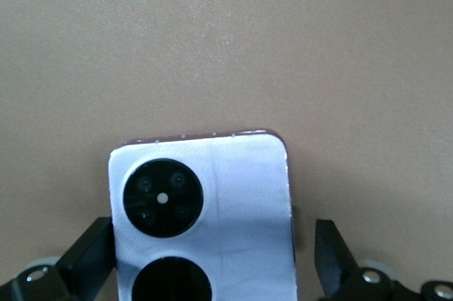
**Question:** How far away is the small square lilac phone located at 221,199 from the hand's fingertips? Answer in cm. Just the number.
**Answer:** 3.1

